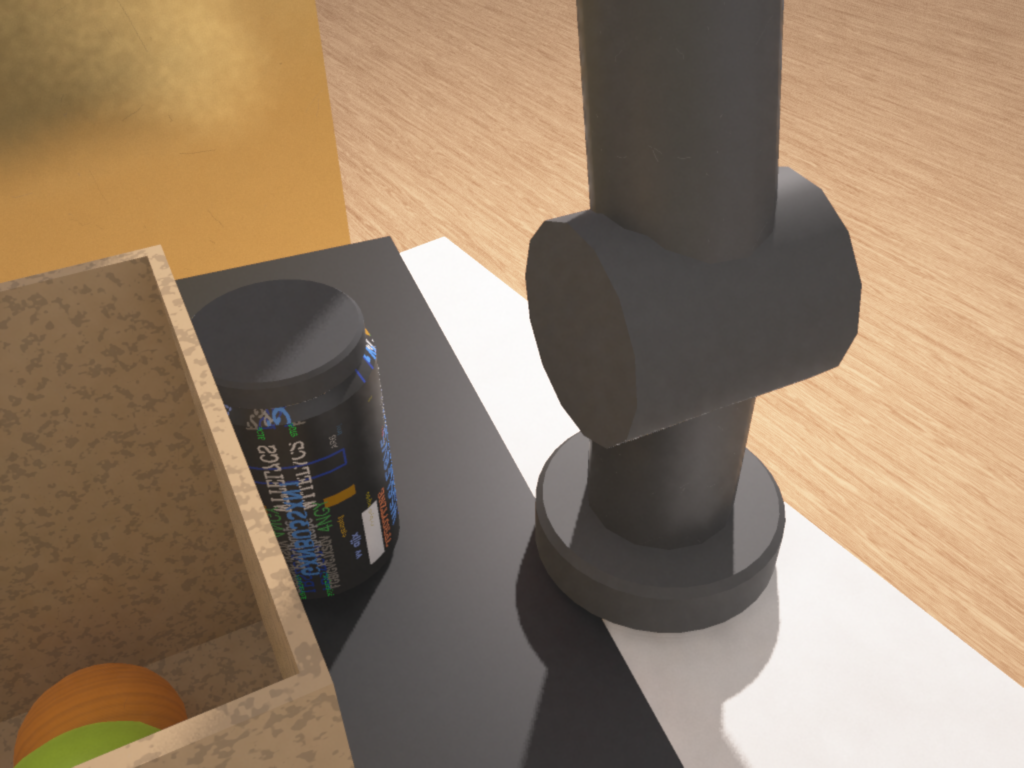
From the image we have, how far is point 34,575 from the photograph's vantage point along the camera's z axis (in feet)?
1.265

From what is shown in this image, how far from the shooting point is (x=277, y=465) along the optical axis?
1.345 feet

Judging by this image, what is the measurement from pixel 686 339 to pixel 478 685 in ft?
0.662

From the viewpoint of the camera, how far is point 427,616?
0.471m

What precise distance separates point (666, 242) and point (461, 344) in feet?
1.007

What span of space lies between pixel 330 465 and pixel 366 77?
299.4 centimetres

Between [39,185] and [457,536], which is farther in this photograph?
[39,185]

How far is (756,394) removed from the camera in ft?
1.291

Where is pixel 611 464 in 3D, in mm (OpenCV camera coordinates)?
(48, 38, 438)

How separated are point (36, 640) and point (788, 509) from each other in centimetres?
38.9

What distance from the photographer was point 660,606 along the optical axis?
17.43 inches

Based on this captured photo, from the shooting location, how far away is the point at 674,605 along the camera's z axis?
44.2 cm

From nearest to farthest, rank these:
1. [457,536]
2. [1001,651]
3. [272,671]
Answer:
[272,671] < [457,536] < [1001,651]

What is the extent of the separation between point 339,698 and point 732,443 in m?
0.221

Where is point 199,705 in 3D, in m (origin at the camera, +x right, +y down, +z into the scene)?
(-0.147, 0.151, 0.431)

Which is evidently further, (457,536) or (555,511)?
(457,536)

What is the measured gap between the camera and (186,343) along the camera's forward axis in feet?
0.942

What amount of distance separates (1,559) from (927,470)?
5.399ft

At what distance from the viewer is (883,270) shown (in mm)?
2207

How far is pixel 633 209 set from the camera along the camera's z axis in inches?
14.03

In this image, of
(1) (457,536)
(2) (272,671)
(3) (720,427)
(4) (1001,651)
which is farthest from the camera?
(4) (1001,651)

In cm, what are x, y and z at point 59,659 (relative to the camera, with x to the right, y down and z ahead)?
(-20.7, 12.6, 41.9)

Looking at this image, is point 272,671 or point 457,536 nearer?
point 272,671
